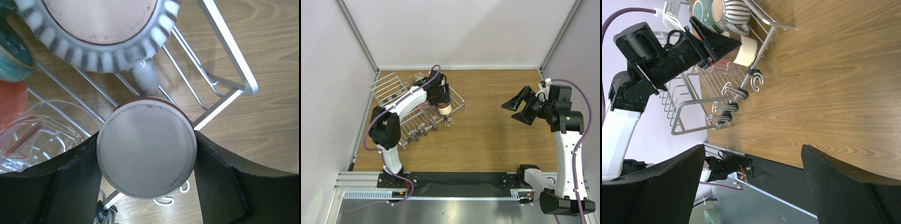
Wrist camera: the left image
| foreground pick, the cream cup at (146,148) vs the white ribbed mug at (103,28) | white ribbed mug |
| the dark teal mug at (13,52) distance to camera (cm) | 11.4 |
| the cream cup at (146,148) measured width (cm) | 6.5 |
